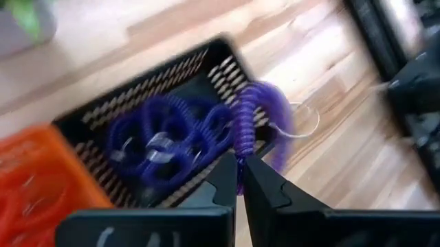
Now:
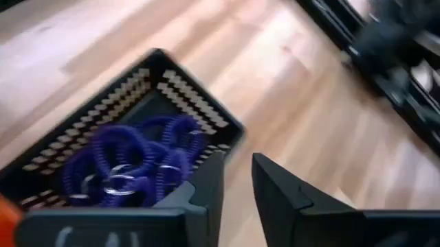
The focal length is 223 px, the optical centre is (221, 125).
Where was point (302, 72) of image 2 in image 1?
[339, 91]
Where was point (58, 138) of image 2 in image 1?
[114, 99]
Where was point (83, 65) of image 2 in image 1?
[143, 31]
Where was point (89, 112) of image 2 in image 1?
[145, 81]
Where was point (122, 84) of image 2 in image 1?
[182, 62]
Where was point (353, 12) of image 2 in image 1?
[404, 44]
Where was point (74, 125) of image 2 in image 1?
[130, 90]
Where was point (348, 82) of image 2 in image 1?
[380, 113]
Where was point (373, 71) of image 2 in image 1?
[408, 108]
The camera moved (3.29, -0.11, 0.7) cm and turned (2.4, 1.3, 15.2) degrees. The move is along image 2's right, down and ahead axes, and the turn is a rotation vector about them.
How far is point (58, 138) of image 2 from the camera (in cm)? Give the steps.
Match in image 1: (114, 99)
Lens distortion: small
With the camera's turn undone = (114, 99) rotated by (-2.4, -1.3, -15.2) degrees = (106, 138)
Parallax in x = 106 - 58 = 48 px
Pixels from centre = 106 - 221 = -115 px
Depth = (focal length * move right - pixels from centre * move ahead) / parallax = (223 * 3.29 - (-115) * 0.7) / 48 = (733.67 - (-80.5)) / 48 = 814.17 / 48 = 17.0 cm
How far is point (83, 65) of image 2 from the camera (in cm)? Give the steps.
Match in image 1: (143, 31)
Lens distortion: small
With the camera's turn undone = (143, 31) rotated by (-2.4, -1.3, -15.2) degrees = (118, 65)
Parallax in x = 118 - 83 = 35 px
Pixels from centre = 118 - 221 = -103 px
Depth = (focal length * move right - pixels from centre * move ahead) / parallax = (223 * 3.29 - (-103) * 0.7) / 35 = (733.67 - (-72.1)) / 35 = 805.77 / 35 = 23.0 cm
